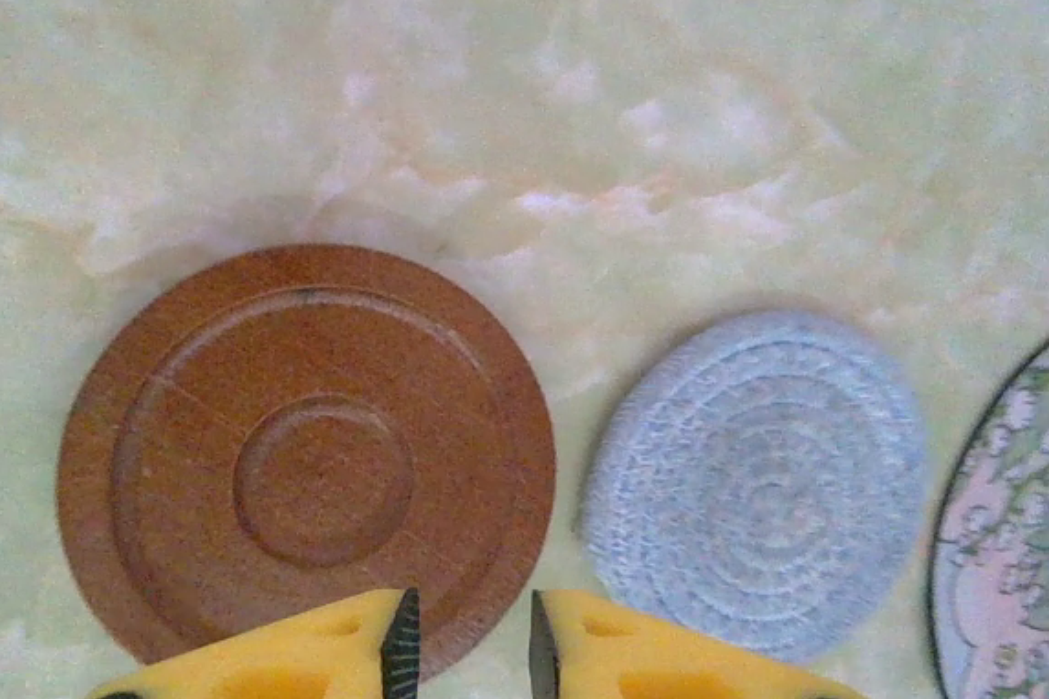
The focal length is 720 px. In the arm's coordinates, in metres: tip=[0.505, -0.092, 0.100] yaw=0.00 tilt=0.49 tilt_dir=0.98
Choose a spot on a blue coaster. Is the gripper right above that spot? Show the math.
Blue coaster: at (755, 487)
Where the gripper would land: (386, 452)
Error right in the picture: about 0.102 m
Error up in the picture: about -0.017 m
Picture right, in the arm's axes = (cos(yaw), sin(yaw)) = (cos(0.00), sin(0.00)) = (1.000, 0.000)
Picture up, in the arm's axes = (-sin(yaw), cos(yaw)) = (0.000, 1.000)
Move = error right * picture right + error up * picture up = 0.102 * (1.000, 0.000) + (-0.017) * (0.000, 1.000) = (0.102, -0.017) m
New position = tip + move = (0.505, -0.092) + (0.102, -0.017) = (0.607, -0.109) m
Length of the move = sqrt(0.102^2 + (-0.017)^2) = 0.103 m
Lined up (within 0.02 m)? 0.103 >= 0.02, so no
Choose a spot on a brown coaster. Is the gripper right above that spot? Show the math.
Brown coaster: at (312, 429)
Where the gripper would land: (386, 452)
Error right in the picture: about -0.016 m
Error up in the picture: about 0.006 m
Picture right, in the arm's axes = (cos(yaw), sin(yaw)) = (cos(0.00), sin(0.00)) = (1.000, 0.000)
Picture up, in the arm's axes = (-sin(yaw), cos(yaw)) = (0.000, 1.000)
Move = error right * picture right + error up * picture up = -0.016 * (1.000, 0.000) + 0.006 * (0.000, 1.000) = (-0.016, 0.006) m
New position = tip + move = (0.505, -0.092) + (-0.016, 0.006) = (0.489, -0.086) m
Length of the move = sqrt((-0.016)^2 + 0.006^2) = 0.017 m
Lined up (within 0.02 m)? 0.017 < 0.02, so yes
